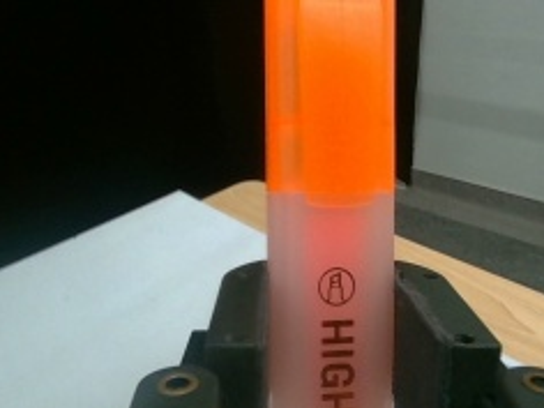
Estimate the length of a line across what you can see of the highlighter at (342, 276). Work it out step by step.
Real span ≈ 2.3 cm
Edges: (270, 276), (393, 276)
Apparent span = 393 − 270 = 123 px
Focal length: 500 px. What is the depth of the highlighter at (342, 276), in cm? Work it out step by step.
Distance = focal length × real span / apparent span = 500 × 2.3 / 123 = 9.3 cm
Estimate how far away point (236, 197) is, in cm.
55.8
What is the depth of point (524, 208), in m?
1.575
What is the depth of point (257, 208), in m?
0.538
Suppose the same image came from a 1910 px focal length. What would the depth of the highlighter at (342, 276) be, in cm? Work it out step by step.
Distance = focal length × real span / apparent span = 1910 × 2.3 / 123 = 35.7 cm
